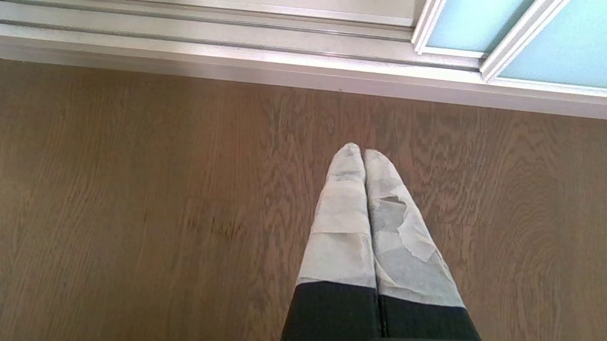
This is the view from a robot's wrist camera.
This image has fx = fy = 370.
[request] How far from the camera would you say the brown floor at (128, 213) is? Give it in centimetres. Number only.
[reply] 62.9
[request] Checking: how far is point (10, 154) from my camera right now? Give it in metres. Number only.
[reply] 0.658
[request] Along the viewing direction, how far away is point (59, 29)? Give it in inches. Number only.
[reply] 25.0
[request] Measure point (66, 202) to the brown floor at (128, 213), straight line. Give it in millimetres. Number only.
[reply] 105
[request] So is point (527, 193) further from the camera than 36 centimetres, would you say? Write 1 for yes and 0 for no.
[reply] 1
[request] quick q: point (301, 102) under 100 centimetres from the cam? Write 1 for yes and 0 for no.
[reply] 1
